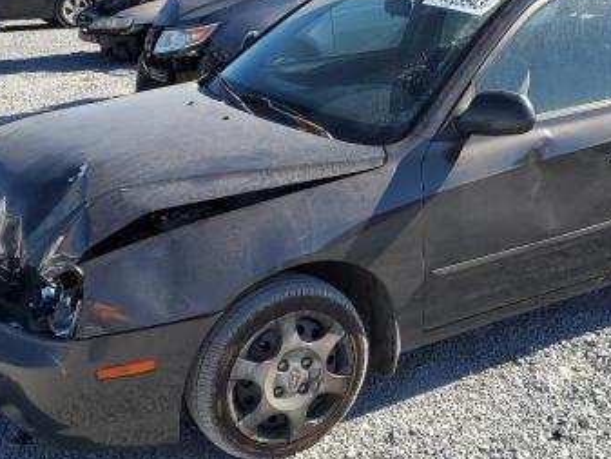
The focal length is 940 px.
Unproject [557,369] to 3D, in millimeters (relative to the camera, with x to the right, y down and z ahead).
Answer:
(1045, 581, 3822)

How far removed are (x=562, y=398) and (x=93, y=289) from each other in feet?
6.07

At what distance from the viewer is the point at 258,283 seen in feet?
10.0

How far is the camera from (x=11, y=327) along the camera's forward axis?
2.98m

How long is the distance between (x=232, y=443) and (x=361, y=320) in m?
0.63

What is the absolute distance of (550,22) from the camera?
3702 mm

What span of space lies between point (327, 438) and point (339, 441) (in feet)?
0.17

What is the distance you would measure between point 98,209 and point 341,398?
1.07 m

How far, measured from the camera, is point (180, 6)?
869 centimetres

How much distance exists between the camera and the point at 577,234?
12.2ft

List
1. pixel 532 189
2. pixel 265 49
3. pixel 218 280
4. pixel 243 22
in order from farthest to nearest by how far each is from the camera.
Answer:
pixel 243 22 → pixel 265 49 → pixel 532 189 → pixel 218 280

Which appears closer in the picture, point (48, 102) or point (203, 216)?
point (203, 216)

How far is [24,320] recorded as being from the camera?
3.01 m

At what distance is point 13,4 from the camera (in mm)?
15532

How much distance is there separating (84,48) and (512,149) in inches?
443

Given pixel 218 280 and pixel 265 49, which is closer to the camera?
pixel 218 280

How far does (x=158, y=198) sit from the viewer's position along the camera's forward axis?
119 inches

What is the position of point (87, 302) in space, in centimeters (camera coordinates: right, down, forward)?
(-64, 21, 287)

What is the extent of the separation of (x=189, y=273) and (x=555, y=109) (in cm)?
165

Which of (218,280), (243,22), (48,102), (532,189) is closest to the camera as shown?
(218,280)

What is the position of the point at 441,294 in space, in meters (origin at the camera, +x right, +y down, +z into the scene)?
(0.50, 0.24, 3.45)

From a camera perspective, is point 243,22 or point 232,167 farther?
point 243,22

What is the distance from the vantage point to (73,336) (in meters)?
2.87
